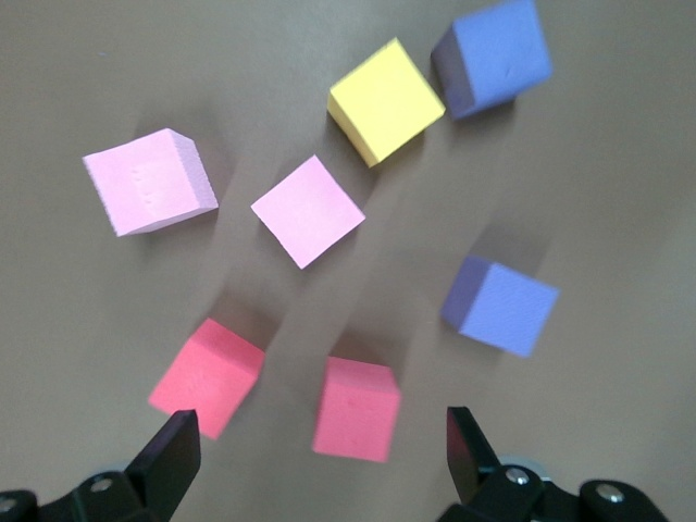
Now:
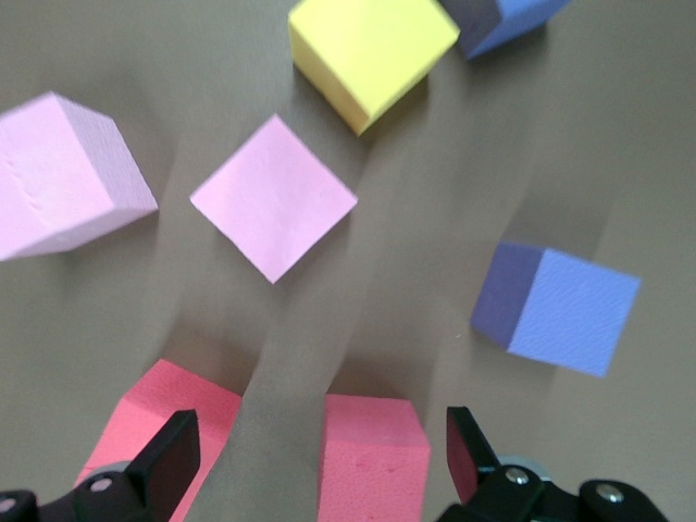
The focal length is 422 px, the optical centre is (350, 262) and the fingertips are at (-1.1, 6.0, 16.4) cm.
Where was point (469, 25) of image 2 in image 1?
[455, 99]
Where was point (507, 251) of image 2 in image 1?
[469, 263]
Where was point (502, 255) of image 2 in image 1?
[466, 265]
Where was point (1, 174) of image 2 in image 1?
[128, 179]
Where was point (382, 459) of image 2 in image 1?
[366, 400]
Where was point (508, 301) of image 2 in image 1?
[464, 298]
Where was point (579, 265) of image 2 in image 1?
[515, 277]
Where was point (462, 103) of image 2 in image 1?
[448, 151]
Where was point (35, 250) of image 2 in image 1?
[137, 231]
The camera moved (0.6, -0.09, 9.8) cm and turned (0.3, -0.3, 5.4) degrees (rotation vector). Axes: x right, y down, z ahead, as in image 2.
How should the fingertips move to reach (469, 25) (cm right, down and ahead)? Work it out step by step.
In image 1: (455, 99)
Lens distortion: small
With the camera's turn undone = (455, 99) rotated by (-0.3, 0.3, -5.4) degrees = (441, 92)
Shift in y = 92 - 25 = 67 px
Pixels from centre = 92 - 262 = -170 px
Depth = (focal length * move down - pixels from centre * move ahead) / shift = (422 * (-0.09) - (-170) * 9.8) / 67 = (-37.98 - (-1666)) / 67 = 1628.02 / 67 = 24.3 cm
Right of the camera ≈ 6.9 cm
Down from the camera ≈ -13.8 cm
From the fingertips = (right, down, depth) - fingertips = (6.9, -13.8, 24.3) - (-1.1, 6.0, 16.4) = (8.0, -19.8, 7.9) cm
If I closed now, would that point be between the fingertips? no
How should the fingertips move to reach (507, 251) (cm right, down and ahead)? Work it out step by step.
In image 1: (469, 263)
Lens distortion: small
With the camera's turn undone = (469, 263) rotated by (-0.3, 0.3, -5.4) degrees = (471, 254)
Shift in x = 471 - 507 = -36 px
Pixels from centre = 471 - 350 = 121 px
Depth = (focal length * move right - pixels from centre * move ahead) / shift = (422 * 0.6 - 121 * 9.8) / (-36) = (253.2 - 1185.8) / (-36) = -932.6 / (-36) = 25.9 cm
Right of the camera = (x - centre x) * depth / focal length = (507 - 350) * 25.9 / 422 = 9.6 cm
Down from the camera = (y - centre y) * depth / focal length = (251 - 262) * 25.9 / 422 = -0.7 cm
From the fingertips = (right, down, depth) - fingertips = (9.6, -0.7, 25.9) - (-1.1, 6.0, 16.4) = (10.7, -6.7, 9.5) cm
If I closed now, would that point be between the fingertips? no
